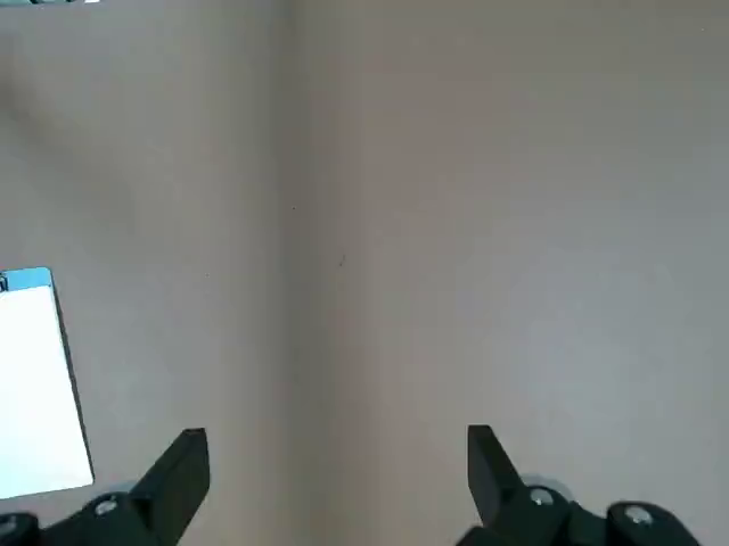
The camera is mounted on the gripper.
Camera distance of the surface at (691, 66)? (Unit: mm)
Roughly 600 millimeters from the viewpoint.
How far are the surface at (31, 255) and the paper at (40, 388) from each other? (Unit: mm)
Around 194 millimeters.
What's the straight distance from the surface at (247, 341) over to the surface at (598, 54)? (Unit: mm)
Approximately 632 millimeters.
